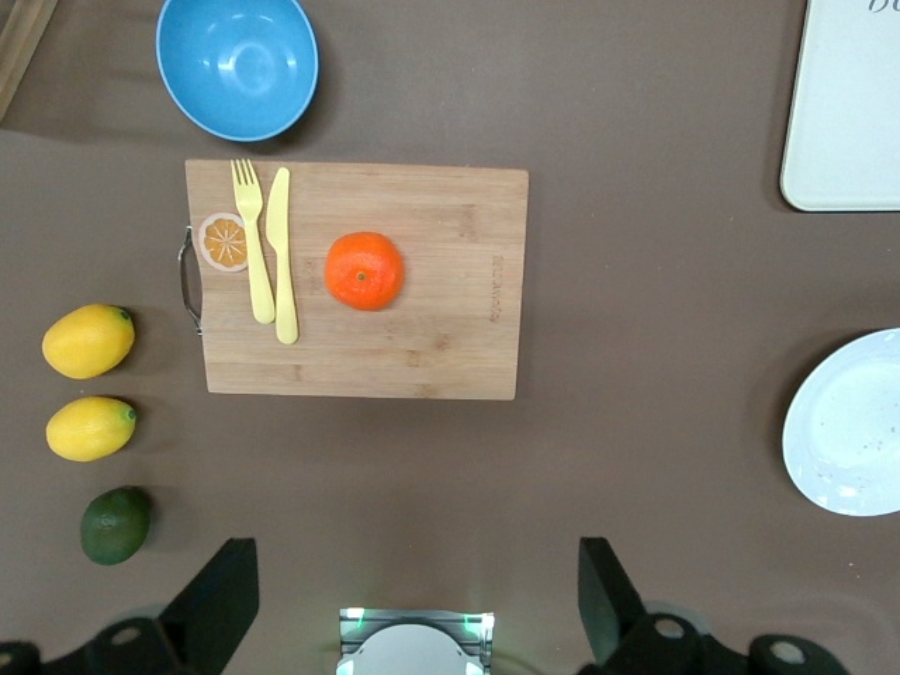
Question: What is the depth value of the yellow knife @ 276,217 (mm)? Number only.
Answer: 529

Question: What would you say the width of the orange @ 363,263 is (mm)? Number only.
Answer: 72

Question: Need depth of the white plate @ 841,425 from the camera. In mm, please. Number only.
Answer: 616

